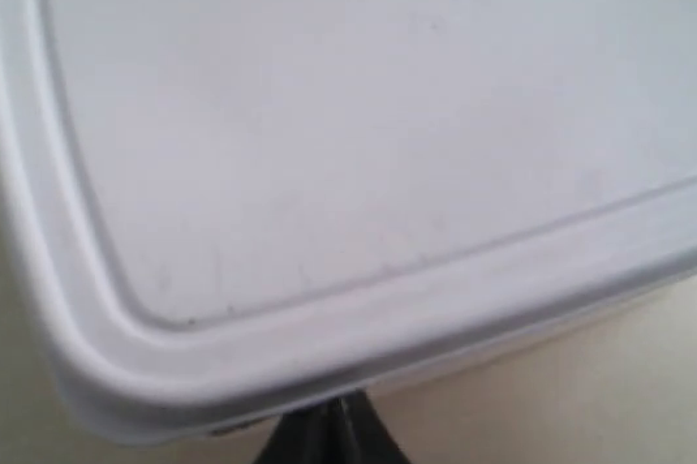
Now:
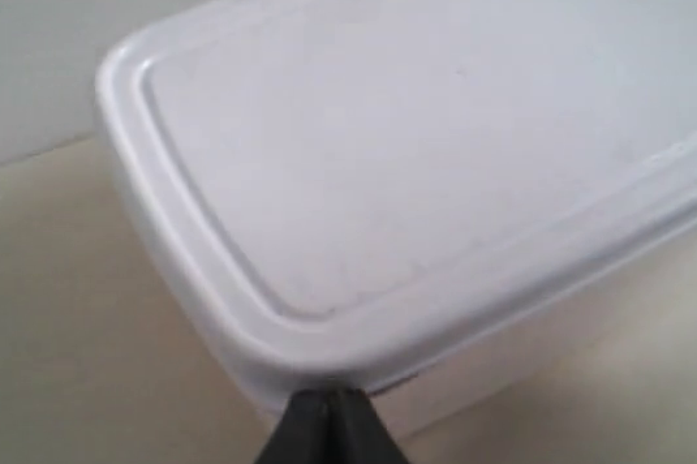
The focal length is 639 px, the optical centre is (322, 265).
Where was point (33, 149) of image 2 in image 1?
out of view
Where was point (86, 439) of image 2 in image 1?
out of view
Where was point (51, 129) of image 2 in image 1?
out of view
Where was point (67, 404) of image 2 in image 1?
out of view
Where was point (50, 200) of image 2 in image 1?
out of view
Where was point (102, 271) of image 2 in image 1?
out of view
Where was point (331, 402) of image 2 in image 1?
on the gripper
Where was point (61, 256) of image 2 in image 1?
out of view
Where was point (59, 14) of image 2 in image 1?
out of view
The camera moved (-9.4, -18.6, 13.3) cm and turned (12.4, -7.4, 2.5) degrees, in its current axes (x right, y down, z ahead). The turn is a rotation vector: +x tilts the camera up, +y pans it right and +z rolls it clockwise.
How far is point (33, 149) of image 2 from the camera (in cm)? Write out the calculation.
Same point in image 1: out of view, so can't triangulate
Depth ≈ 25.4 cm
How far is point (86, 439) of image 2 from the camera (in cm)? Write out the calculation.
Same point in image 1: out of view, so can't triangulate
Depth ≈ 18.5 cm
